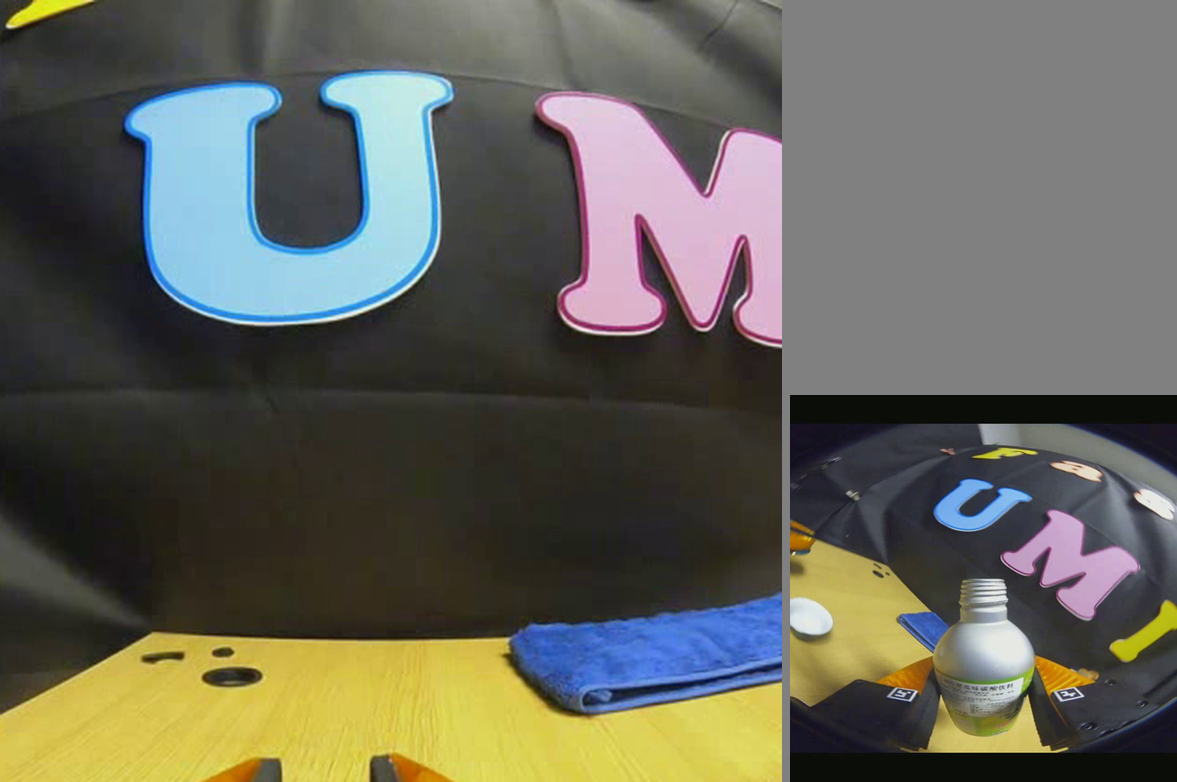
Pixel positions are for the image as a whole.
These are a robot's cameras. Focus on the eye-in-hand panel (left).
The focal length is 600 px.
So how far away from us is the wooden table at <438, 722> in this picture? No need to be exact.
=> 36 cm
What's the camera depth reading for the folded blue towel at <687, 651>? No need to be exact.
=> 43 cm
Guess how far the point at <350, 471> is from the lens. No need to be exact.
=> 58 cm
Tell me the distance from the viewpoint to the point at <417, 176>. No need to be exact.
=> 57 cm
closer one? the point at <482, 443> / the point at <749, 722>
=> the point at <749, 722>
